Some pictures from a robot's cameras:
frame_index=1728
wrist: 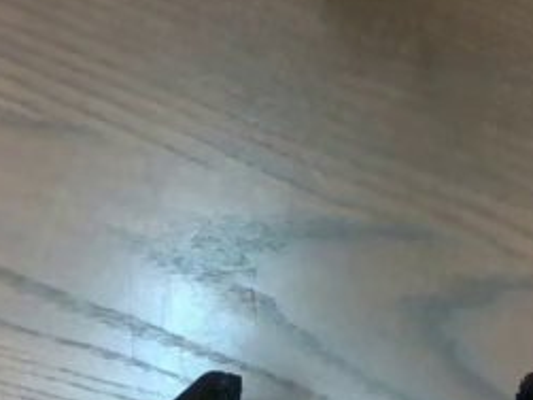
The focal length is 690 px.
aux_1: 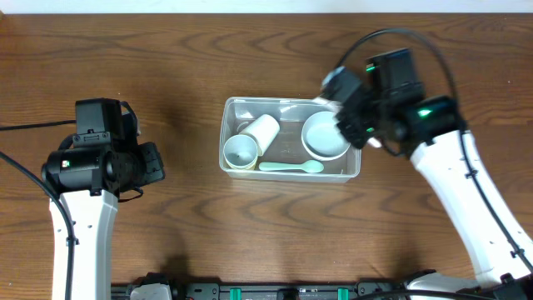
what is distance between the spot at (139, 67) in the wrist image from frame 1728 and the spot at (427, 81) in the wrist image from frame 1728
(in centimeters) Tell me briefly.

Looks like 11.5 centimetres.

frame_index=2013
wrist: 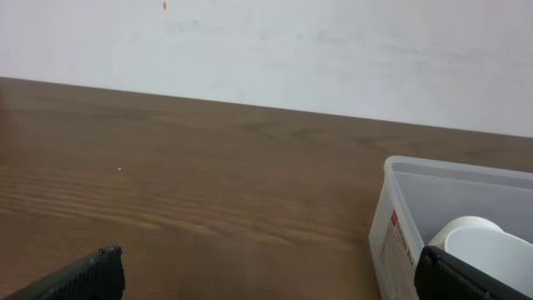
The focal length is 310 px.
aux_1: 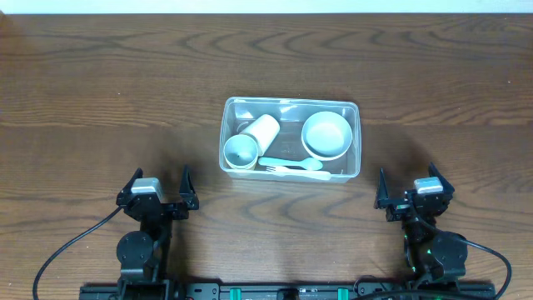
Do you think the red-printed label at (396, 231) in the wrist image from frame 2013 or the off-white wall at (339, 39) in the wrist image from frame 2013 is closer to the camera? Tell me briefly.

Closer: the red-printed label

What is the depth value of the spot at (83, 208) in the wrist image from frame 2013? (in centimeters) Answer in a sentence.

It's roughly 33.3 centimetres from the lens.

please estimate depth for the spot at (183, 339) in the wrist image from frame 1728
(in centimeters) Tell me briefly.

About 30.0 centimetres.

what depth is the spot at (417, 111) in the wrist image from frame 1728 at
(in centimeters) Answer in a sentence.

It's about 27.6 centimetres away.

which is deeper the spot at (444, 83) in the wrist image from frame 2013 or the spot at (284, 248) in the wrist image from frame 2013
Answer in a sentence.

That would be the spot at (444, 83) in the wrist image from frame 2013.

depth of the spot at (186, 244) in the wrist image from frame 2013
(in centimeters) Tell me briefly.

30.8 centimetres or so.

